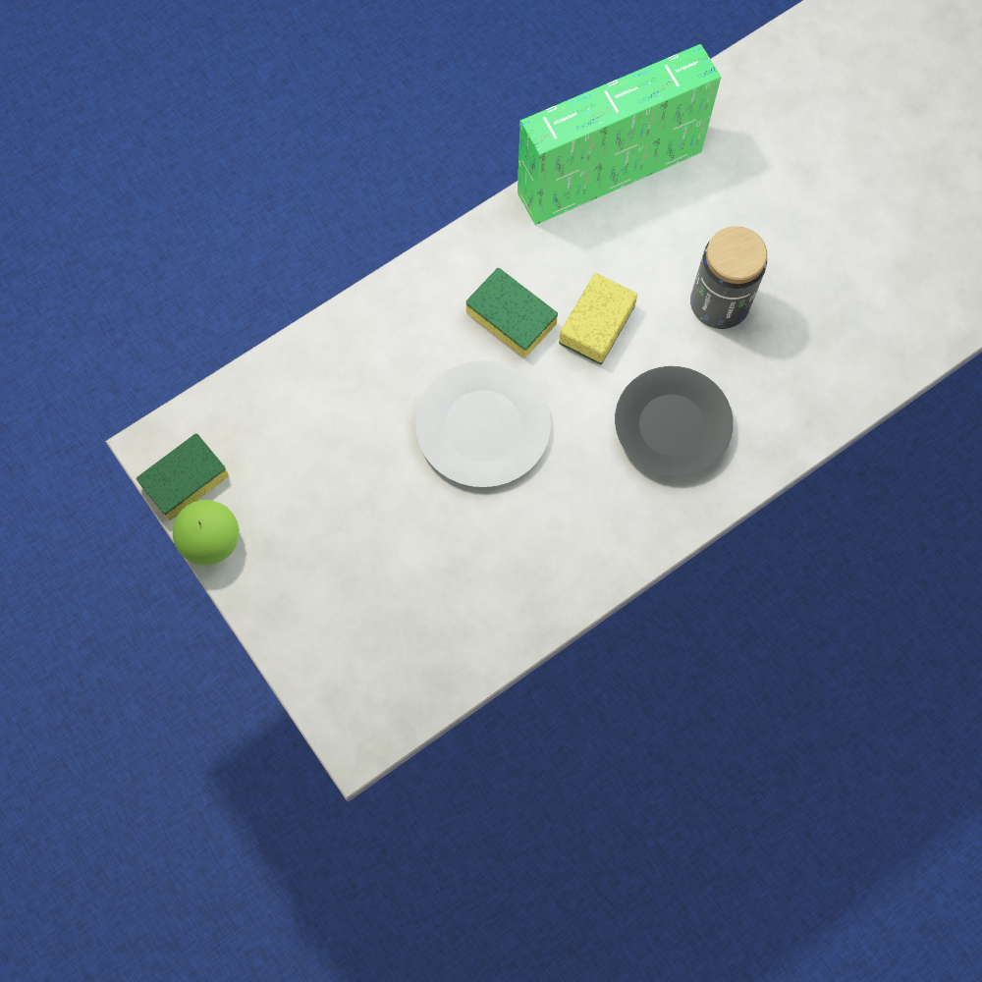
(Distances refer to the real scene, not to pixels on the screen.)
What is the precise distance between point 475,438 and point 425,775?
3.065 ft

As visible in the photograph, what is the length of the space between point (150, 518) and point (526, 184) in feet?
3.87

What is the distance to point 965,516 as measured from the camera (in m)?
2.78

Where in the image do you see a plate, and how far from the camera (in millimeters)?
(674, 421), 1909 millimeters

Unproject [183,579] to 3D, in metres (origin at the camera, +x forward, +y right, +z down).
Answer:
(2.735, -0.584, 0.169)

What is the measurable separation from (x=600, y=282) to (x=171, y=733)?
1252 mm

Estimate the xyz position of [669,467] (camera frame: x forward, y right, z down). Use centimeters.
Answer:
(187.7, 23.2, -3.0)

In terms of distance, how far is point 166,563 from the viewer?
274.5cm

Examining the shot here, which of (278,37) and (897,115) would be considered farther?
(278,37)

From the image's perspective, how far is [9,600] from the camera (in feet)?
8.93

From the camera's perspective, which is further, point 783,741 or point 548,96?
point 548,96

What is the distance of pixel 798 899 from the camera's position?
8.383 feet

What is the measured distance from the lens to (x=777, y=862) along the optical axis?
2.57m

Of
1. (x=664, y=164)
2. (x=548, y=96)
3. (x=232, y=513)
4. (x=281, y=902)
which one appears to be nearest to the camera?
(x=232, y=513)

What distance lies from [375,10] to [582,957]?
2.00m

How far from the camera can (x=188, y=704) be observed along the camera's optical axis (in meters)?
2.66

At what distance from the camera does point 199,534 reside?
5.856 feet

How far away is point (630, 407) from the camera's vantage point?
1.91 meters

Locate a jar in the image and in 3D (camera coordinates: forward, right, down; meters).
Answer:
(729, 277), at (1.816, 0.300, -0.269)
